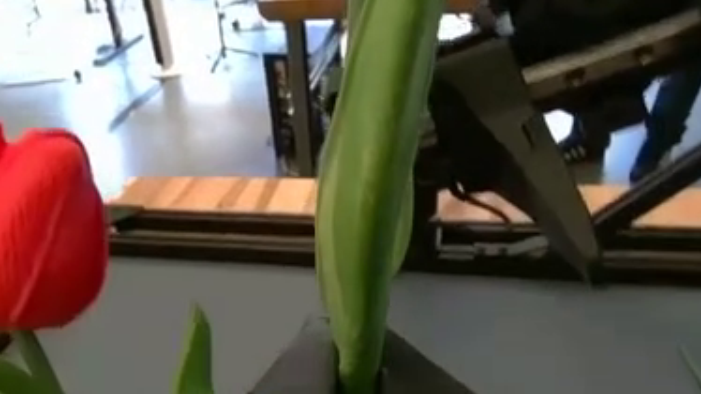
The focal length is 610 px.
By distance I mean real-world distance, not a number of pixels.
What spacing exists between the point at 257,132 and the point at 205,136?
0.877 feet

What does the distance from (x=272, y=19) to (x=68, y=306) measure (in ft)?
5.98

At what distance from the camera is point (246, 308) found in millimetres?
577

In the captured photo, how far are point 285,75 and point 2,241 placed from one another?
8.267 feet

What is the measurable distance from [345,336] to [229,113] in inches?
130.09

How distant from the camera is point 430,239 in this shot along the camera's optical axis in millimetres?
622

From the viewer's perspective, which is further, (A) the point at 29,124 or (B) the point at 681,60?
(A) the point at 29,124

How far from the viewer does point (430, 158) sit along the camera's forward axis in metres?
0.24

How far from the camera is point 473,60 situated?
0.20 metres

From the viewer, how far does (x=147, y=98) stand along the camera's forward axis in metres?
3.57

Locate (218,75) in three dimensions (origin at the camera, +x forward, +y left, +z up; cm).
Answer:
(387.7, 85.0, 76.6)

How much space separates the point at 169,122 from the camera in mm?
3228

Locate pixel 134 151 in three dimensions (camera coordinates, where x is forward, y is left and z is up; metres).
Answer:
(2.936, 1.072, 0.227)

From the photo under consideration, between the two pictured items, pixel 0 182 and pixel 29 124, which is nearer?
pixel 0 182

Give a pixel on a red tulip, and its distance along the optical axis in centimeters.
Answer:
[19, 229], 10.5 centimeters

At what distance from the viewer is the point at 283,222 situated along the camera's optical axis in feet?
2.24

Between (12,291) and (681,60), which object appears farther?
(681,60)

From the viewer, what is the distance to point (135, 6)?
4.50 m
